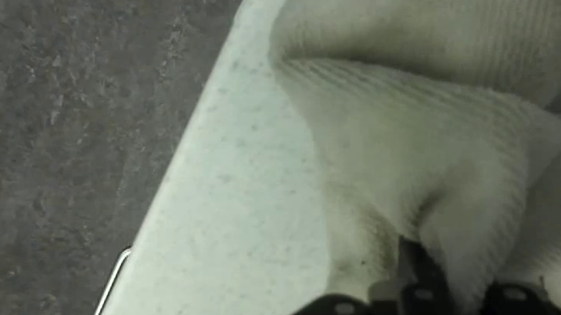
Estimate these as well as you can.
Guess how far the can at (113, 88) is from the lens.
I'd need a view that shows the can, and this one doesn't.
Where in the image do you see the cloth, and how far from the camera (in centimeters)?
(418, 126), 13.9 centimetres
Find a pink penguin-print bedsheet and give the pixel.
There isn't a pink penguin-print bedsheet in this view.
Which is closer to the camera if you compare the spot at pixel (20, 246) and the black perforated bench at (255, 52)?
There isn't a black perforated bench in this view.
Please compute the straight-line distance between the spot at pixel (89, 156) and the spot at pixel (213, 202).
102.7 centimetres
